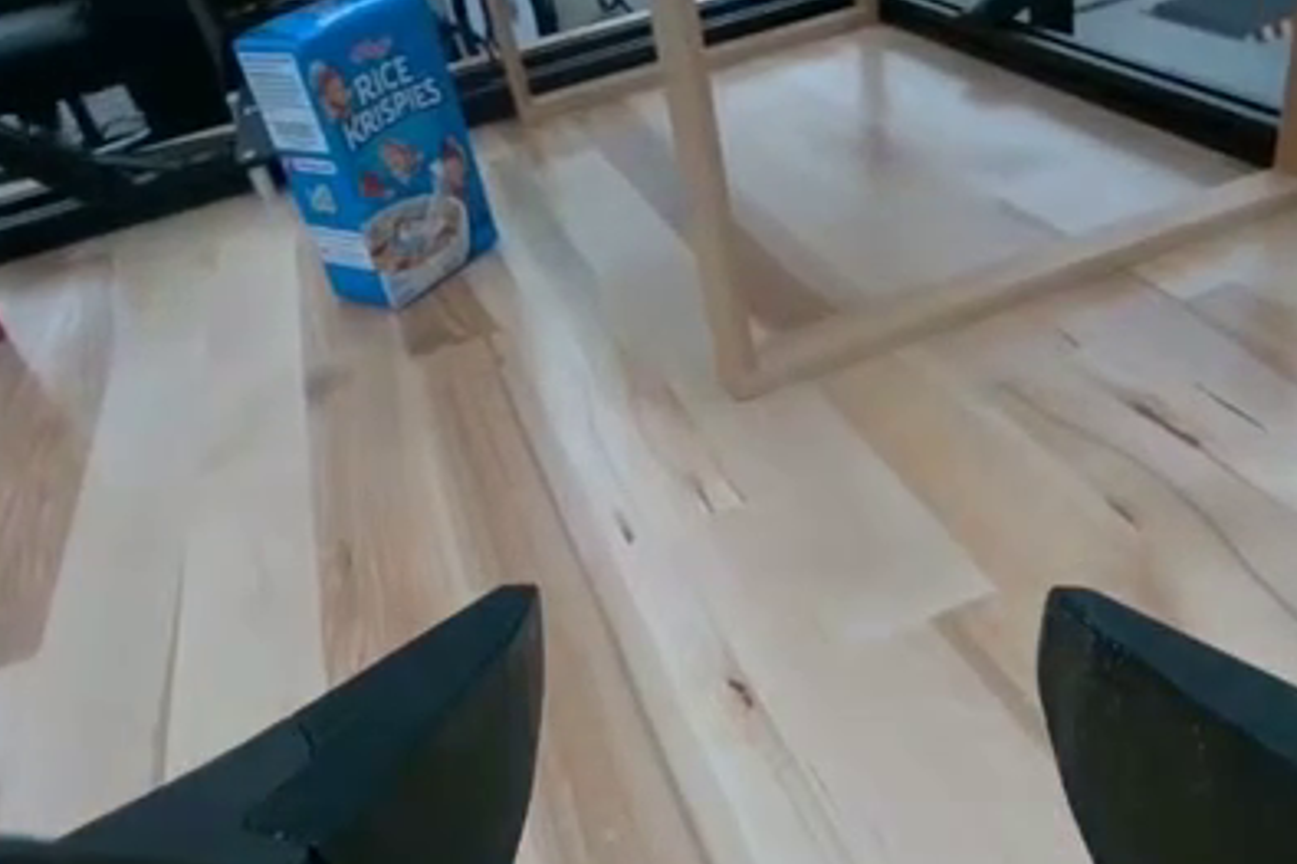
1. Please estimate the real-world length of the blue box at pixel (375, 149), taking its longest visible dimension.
13 cm
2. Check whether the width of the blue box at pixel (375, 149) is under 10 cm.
yep
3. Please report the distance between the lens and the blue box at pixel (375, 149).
46 cm
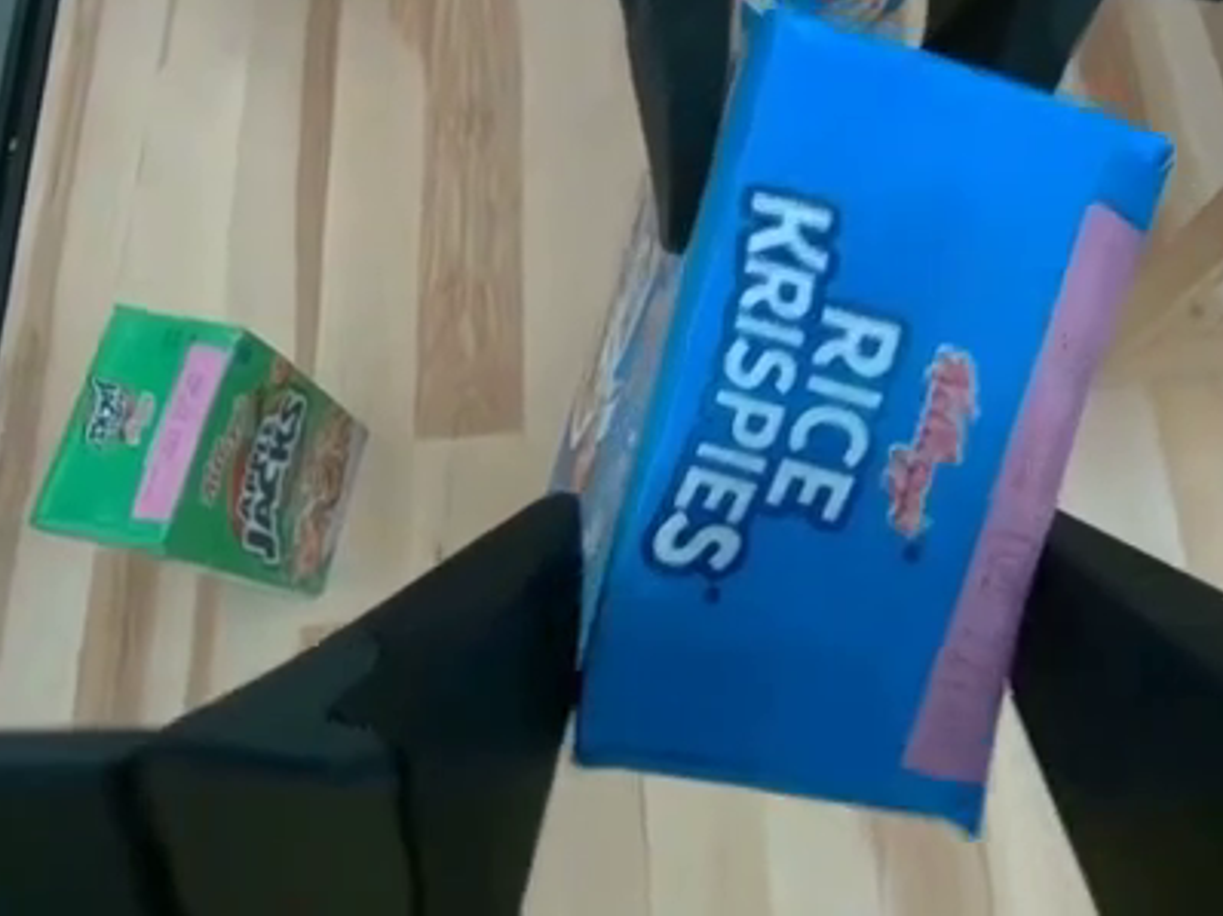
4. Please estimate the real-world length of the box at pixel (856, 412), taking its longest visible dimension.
7 cm
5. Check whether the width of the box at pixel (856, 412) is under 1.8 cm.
nope
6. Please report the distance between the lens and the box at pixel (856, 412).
9 cm
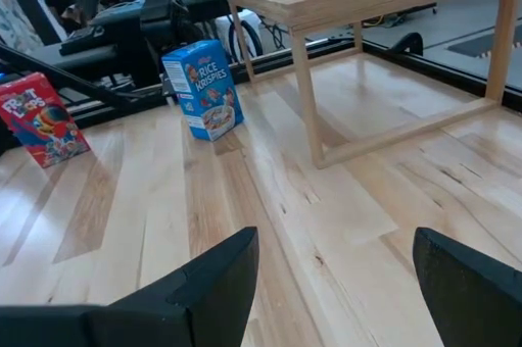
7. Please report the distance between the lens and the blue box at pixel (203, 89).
45 cm
